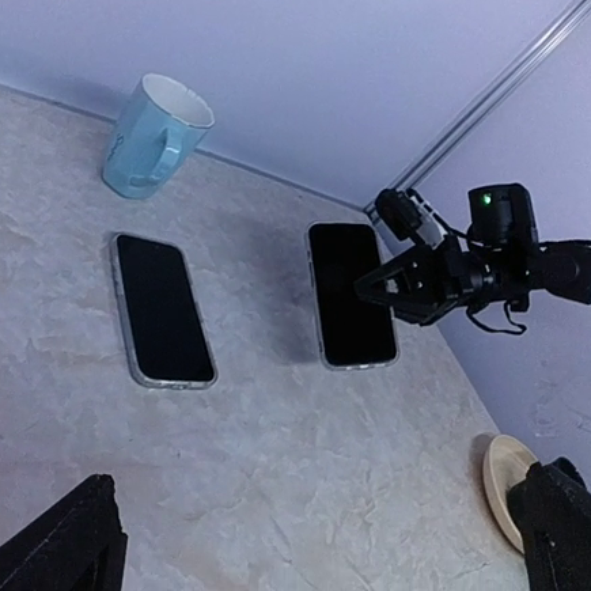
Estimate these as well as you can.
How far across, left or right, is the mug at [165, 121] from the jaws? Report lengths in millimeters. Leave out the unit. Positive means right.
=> -132
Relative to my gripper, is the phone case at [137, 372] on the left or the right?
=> left
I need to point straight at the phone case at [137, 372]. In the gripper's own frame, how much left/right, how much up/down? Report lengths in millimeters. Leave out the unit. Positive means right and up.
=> -130, -128
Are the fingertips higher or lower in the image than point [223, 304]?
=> lower
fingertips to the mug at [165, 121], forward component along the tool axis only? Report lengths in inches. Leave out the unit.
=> 13.8
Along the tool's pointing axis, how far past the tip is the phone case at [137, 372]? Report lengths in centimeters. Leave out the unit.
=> 19.9
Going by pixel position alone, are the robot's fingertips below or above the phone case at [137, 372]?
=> below
